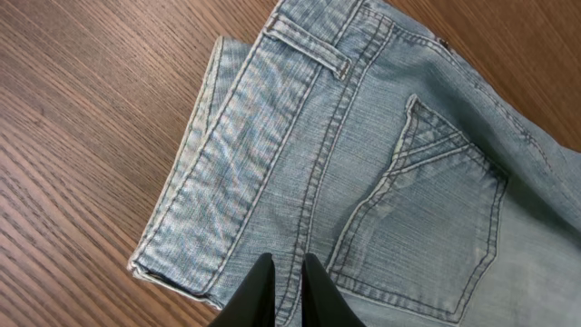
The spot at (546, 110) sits 24 centimeters from the camera.
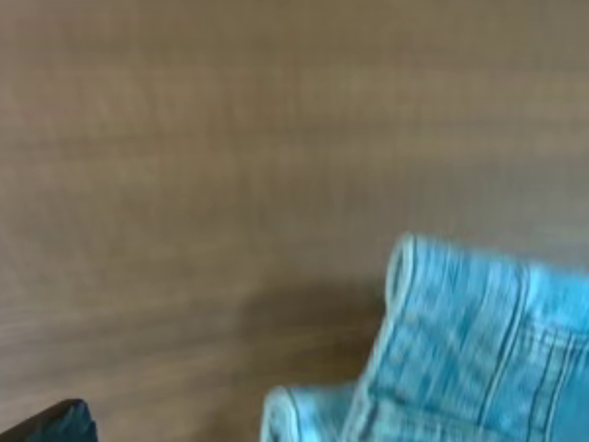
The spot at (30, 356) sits 18 centimeters from the camera.
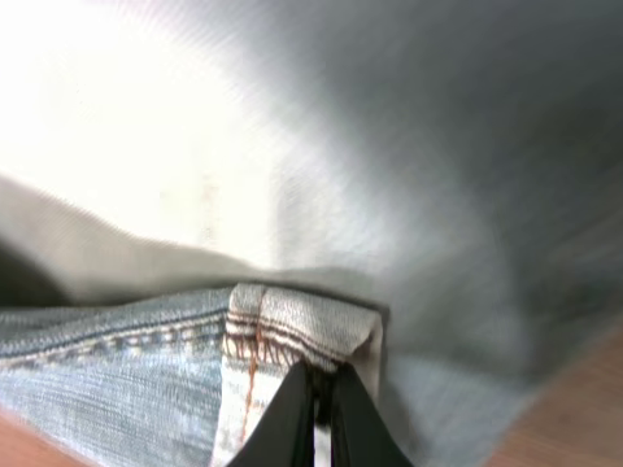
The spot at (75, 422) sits 16 centimeters from the camera.
